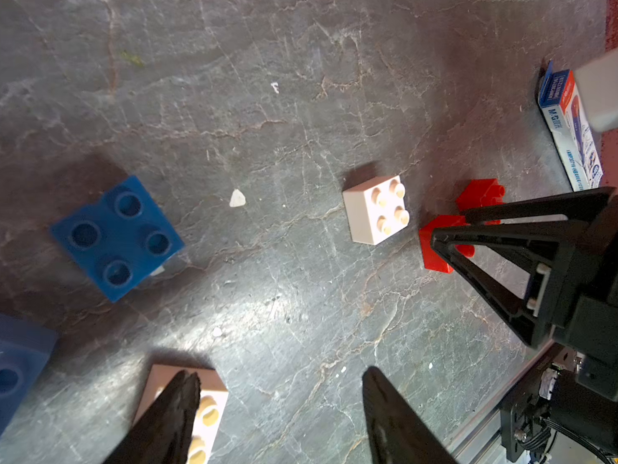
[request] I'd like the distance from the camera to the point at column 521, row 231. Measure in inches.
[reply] 6.5 in.
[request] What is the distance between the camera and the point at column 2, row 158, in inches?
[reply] 3.4 in.
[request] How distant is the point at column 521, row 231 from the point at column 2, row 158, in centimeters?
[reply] 23.4 cm.
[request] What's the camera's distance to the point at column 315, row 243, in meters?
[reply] 0.171 m.
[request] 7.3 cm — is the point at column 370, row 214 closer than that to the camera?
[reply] No.
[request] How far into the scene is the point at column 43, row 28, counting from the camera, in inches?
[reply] 3.5 in.
